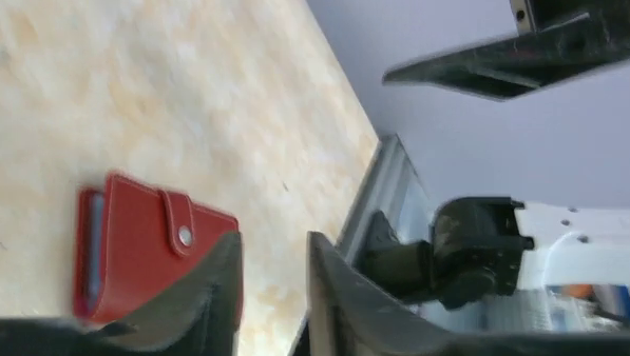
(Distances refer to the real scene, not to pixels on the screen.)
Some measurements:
Q: Can you measure pixel (516, 39) to pixel (182, 285)? Tell me briefly.
A: Somewhere around 7.1 inches.
Q: Of the two, pixel (516, 39) and pixel (201, 66), which one is farther back? Tell me briefly.
A: Pixel (201, 66), by depth.
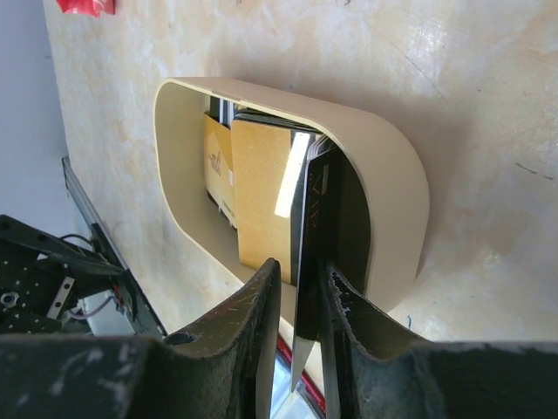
Q: Can you measure pixel (369, 298) to pixel (311, 100)? Tell me briefly.
A: Somewhere around 3.6 inches.
Q: Of the two, pixel (369, 298) and pixel (311, 100), which one is farther back? Tell me briefly.
A: Pixel (311, 100), by depth.
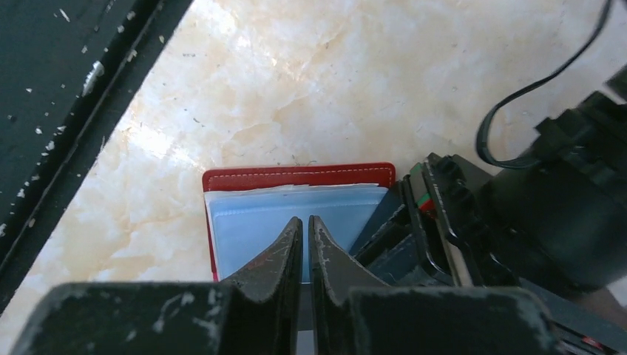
Q: Can you measure pixel (199, 134) to pixel (35, 32)? Tell me briefly.
A: Somewhere around 3.3 inches.
Q: Of the two, pixel (252, 264) and pixel (489, 32), which one is farther back? Tell me briefly.
A: Pixel (489, 32), by depth.
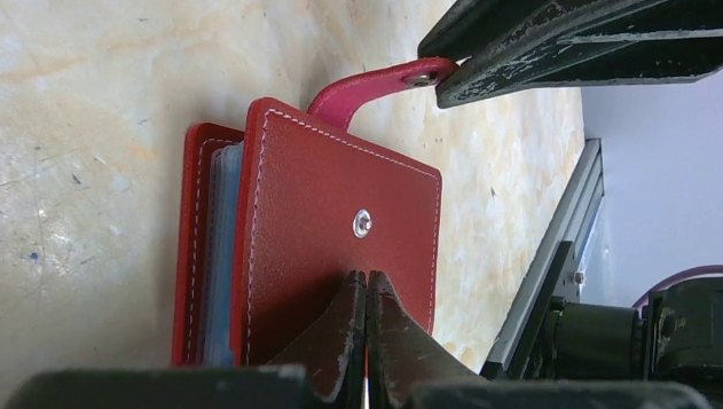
Q: Can you measure pixel (425, 406) to pixel (290, 363)? Tell me briefly.
A: Somewhere around 2.0 inches.
Q: Of the two, pixel (290, 363) and pixel (425, 406), which one is farther back? Tell me briefly.
A: Pixel (290, 363), by depth.
